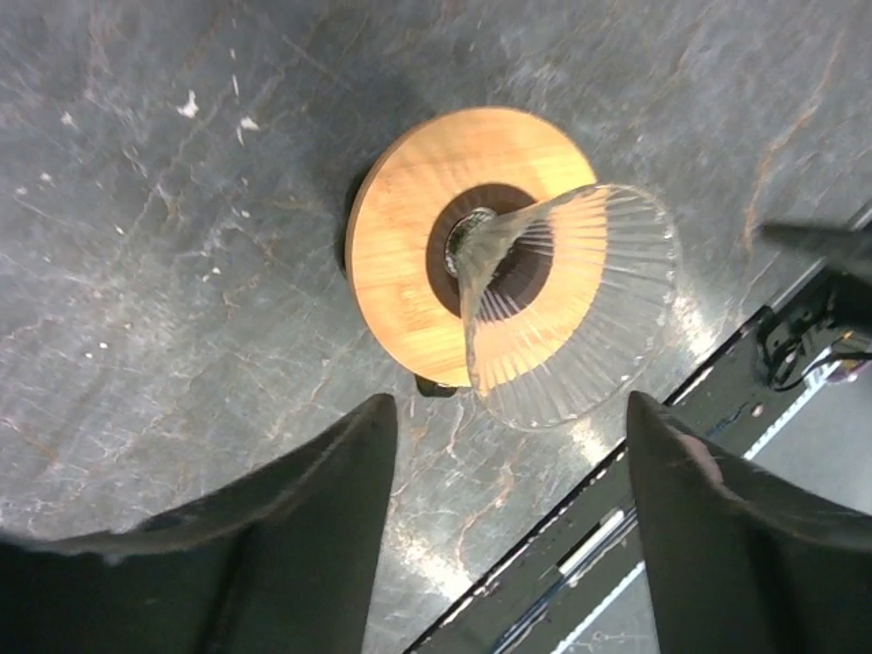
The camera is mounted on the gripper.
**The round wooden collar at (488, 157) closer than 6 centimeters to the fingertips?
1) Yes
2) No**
2

